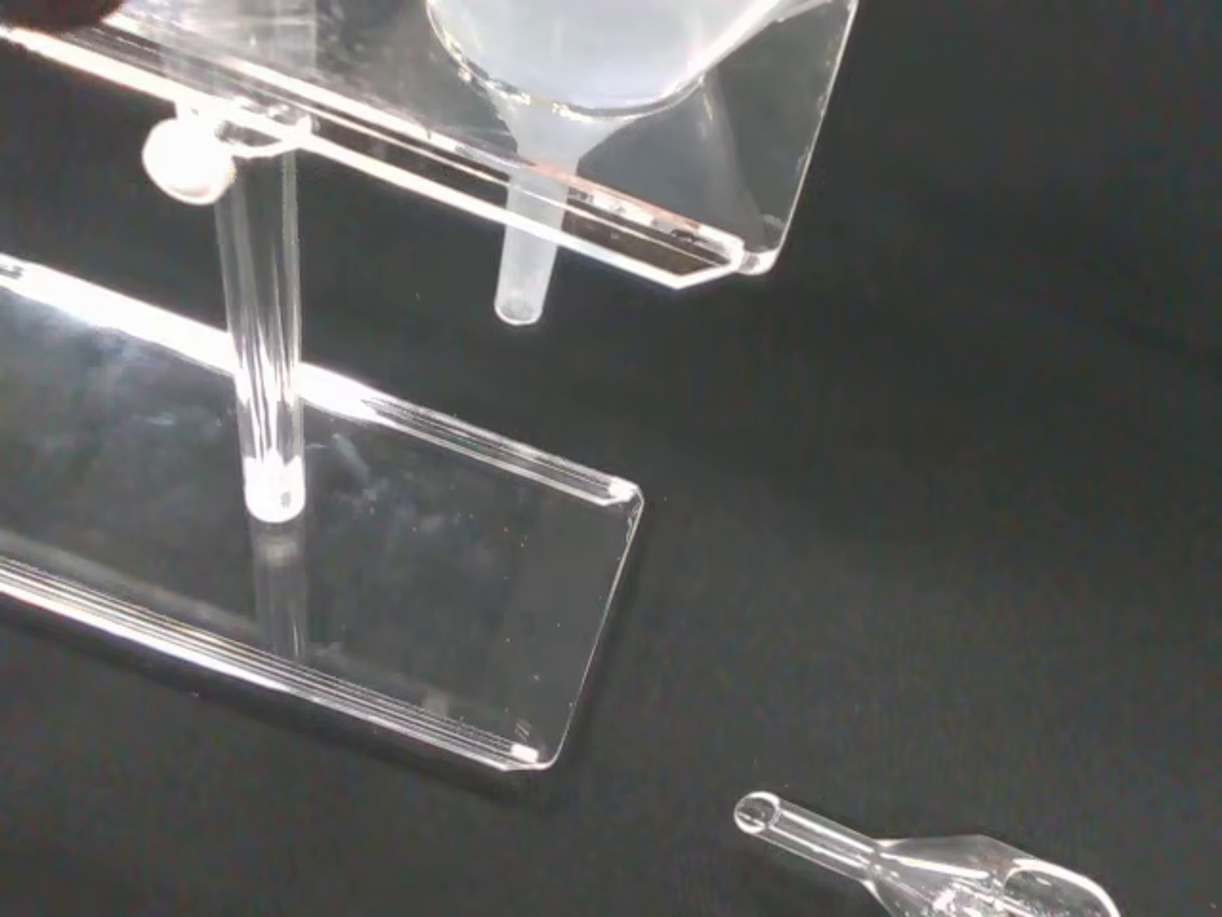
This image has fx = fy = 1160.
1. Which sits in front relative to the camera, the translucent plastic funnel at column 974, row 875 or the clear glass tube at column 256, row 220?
the clear glass tube
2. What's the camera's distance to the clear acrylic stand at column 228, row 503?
13.2 inches
